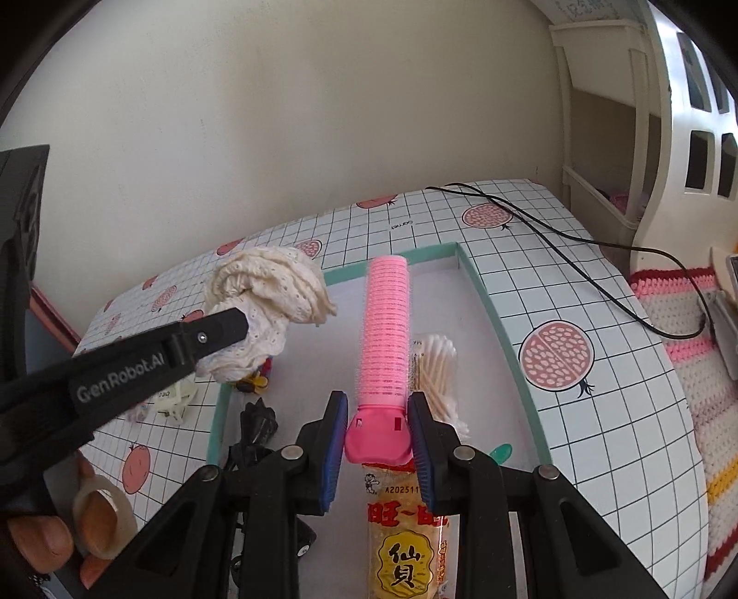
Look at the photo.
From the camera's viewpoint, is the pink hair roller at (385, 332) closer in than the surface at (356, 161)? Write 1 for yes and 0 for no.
1
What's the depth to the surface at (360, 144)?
Its depth is about 39.3 centimeters.
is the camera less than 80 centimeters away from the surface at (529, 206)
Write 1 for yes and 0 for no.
1
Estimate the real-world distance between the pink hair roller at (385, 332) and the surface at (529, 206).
About 31.1 centimeters.
